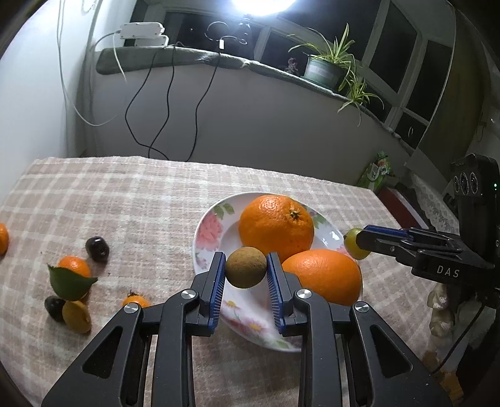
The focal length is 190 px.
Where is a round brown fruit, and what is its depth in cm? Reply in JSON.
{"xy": [246, 267], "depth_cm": 10.7}
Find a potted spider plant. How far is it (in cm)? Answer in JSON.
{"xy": [328, 67], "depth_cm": 49.8}
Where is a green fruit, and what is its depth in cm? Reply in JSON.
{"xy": [352, 243], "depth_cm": 16.7}
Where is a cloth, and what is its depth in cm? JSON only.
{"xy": [131, 200], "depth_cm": 20.5}
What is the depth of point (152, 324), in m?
0.061
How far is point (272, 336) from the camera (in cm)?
11.7
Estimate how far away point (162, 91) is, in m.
0.403
